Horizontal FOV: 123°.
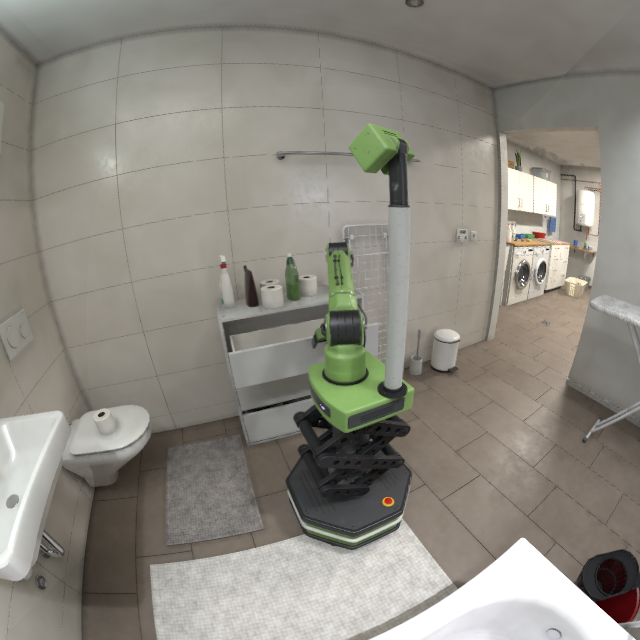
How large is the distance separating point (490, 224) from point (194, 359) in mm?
2633

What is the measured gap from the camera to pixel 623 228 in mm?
1225

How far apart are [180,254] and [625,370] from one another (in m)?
3.123

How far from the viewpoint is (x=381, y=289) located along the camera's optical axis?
205.8 centimetres

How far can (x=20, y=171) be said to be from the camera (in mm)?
840

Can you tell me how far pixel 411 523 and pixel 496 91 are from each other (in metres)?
3.329

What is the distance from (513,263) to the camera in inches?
134.52

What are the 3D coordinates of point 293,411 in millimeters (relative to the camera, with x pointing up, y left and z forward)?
(-538, 156, 1692)

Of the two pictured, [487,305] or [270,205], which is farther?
[487,305]

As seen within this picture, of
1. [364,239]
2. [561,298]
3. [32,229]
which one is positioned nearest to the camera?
[32,229]

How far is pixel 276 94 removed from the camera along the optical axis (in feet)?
4.445

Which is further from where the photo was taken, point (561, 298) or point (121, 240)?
point (561, 298)

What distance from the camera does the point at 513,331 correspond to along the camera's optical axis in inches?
114.52

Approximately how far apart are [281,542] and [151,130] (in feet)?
6.984

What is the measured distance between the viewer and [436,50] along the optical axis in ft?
4.533

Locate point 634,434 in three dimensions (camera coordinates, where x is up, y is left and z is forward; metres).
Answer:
(-0.828, -2.274, 1.161)

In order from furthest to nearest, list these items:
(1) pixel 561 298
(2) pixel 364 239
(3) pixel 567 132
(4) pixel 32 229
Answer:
1. (1) pixel 561 298
2. (3) pixel 567 132
3. (2) pixel 364 239
4. (4) pixel 32 229

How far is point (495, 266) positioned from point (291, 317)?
204.1 cm

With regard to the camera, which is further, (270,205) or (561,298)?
(561,298)

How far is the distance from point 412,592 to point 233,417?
1555 mm

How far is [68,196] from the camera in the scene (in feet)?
3.623

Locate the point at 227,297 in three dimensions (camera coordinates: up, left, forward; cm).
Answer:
(11.7, 47.9, 149.1)

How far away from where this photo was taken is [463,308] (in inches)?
97.56
